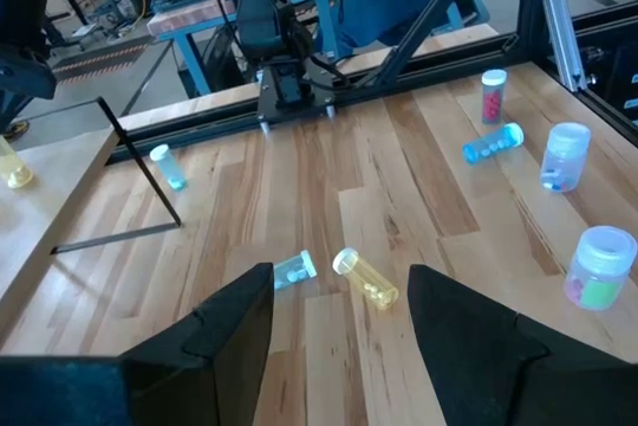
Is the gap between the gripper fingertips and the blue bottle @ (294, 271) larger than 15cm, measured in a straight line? yep
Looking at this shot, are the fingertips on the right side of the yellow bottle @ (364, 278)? nope
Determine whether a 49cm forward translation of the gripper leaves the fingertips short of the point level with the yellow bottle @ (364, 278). nope
